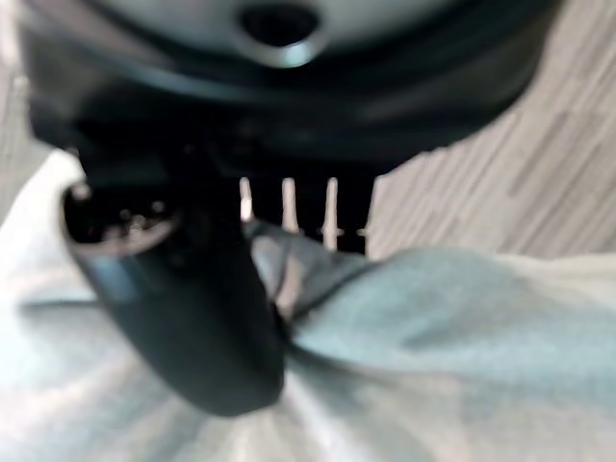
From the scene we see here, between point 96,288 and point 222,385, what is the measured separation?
41mm

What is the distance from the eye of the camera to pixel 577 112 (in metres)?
0.734

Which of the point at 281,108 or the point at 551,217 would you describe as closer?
the point at 281,108

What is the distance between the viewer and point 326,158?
0.217ft

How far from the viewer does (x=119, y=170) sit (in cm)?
6.1

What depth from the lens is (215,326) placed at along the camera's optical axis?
0.070 meters

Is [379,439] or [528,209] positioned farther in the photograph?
[528,209]

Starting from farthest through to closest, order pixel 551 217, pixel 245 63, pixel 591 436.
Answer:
pixel 551 217
pixel 591 436
pixel 245 63

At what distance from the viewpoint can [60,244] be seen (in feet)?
0.359

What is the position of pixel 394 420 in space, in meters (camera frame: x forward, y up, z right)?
(0.104, -0.064, 0.031)

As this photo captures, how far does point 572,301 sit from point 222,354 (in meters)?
0.126

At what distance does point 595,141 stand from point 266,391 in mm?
977

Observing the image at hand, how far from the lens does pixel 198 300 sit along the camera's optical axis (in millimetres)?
66

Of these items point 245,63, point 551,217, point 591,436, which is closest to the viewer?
point 245,63

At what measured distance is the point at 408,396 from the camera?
10.5cm

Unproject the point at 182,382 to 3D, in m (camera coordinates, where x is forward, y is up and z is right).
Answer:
(0.078, -0.038, -0.033)

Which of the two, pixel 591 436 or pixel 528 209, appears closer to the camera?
pixel 591 436

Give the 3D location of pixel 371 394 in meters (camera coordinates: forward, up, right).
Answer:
(0.105, -0.055, 0.023)

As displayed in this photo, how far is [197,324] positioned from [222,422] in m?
0.061

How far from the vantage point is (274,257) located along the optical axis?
11.0 cm

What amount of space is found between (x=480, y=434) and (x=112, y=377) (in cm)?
13.2

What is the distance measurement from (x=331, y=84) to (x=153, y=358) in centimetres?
7.3

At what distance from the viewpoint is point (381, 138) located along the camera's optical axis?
6.0cm
